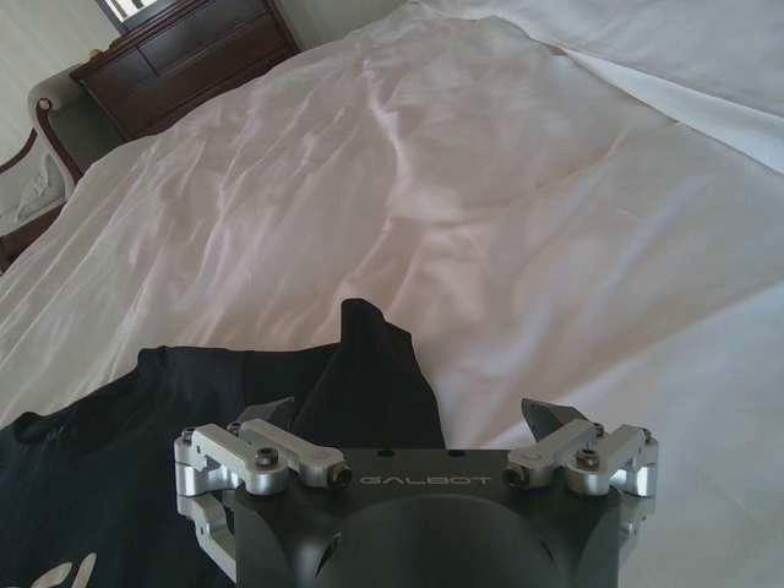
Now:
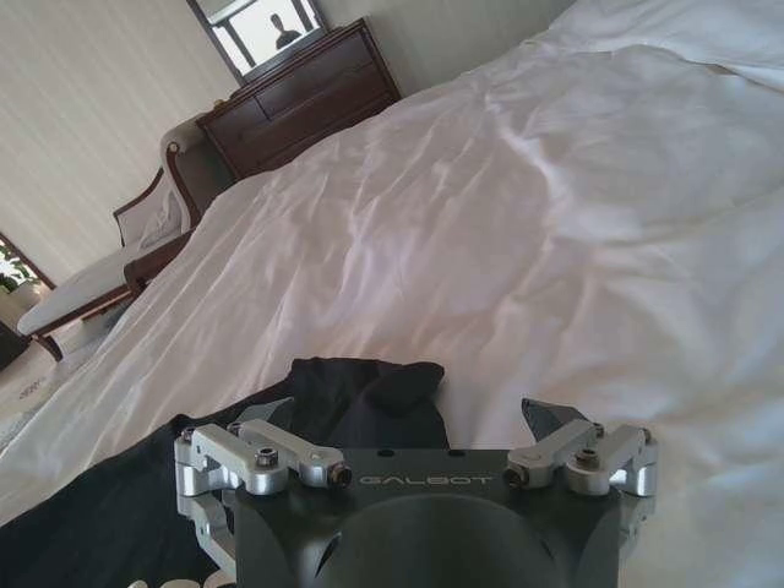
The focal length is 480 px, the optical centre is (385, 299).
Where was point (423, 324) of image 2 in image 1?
[267, 307]
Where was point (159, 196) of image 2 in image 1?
[35, 160]
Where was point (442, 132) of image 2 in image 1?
[319, 99]
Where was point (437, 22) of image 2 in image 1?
out of view
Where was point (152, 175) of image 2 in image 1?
[24, 136]
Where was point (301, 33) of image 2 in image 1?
out of view
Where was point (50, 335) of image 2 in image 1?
out of view
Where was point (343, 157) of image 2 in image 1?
[224, 122]
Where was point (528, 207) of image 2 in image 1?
[376, 185]
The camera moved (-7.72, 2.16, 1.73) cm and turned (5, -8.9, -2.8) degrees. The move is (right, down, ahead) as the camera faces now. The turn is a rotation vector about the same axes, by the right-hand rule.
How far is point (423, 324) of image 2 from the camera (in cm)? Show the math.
In image 1: (267, 307)
Lens distortion: small
With the camera's turn undone = (267, 307) rotated by (-5, 8.9, 2.8) degrees = (342, 345)
Parallax in x = 342 - 423 = -81 px
Pixels from centre = 342 - 385 = -43 px
Depth = (focal length * move right - pixels from centre * move ahead) / parallax = (480 * (-7.72) - (-43) * 1.73) / (-81) = (-3705.6 - (-74.39)) / (-81) = -3631.21 / (-81) = 44.8 cm
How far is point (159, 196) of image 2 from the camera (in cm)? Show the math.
In image 1: (35, 160)
Lens distortion: small
With the camera's turn undone = (35, 160) rotated by (-5, 8.9, 2.8) degrees = (149, 201)
Parallax in x = 149 - 159 = -10 px
Pixels from centre = 149 - 385 = -236 px
Depth = (focal length * move right - pixels from centre * move ahead) / parallax = (480 * (-7.72) - (-236) * 1.73) / (-10) = (-3705.6 - (-408.28)) / (-10) = -3297.32 / (-10) = 329.7 cm
